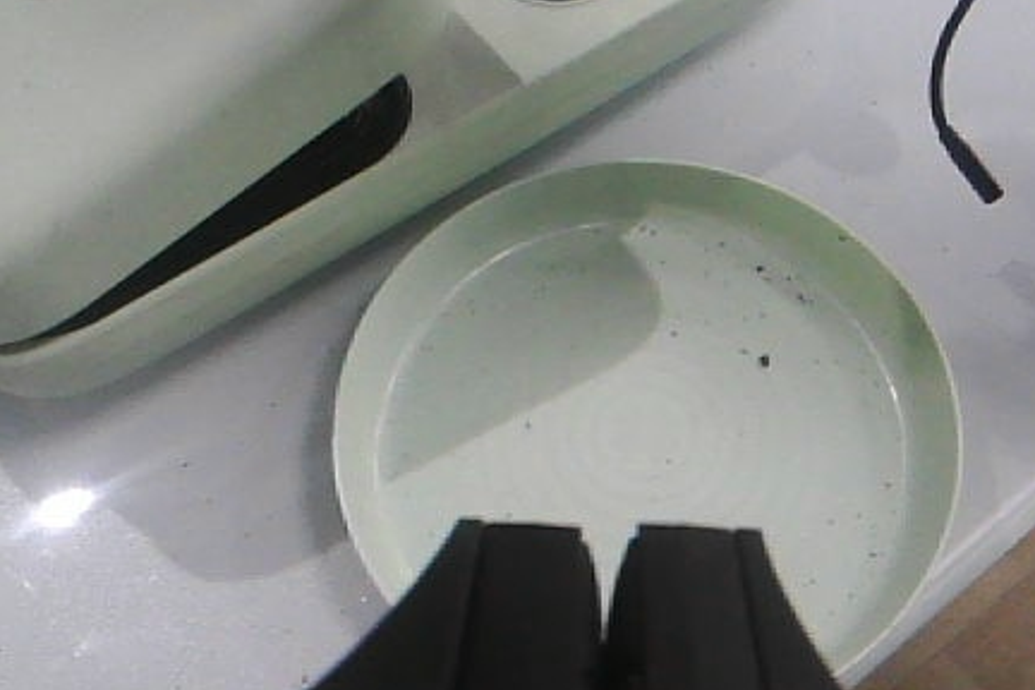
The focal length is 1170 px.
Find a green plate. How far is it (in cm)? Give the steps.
Pixel: (621, 346)
Opposite edges: (349, 349), (957, 450)
Size in the image = sqrt((957 - 349)**2 + (450 - 349)**2) = 616 px
Physical size ~ 18.5 cm
Distance from the camera = focal length * physical size / size in the image = 1170 * 18.5 / 616 = 35.1 cm
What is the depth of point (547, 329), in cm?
37.9
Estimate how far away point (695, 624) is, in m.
0.10
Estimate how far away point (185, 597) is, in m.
0.34
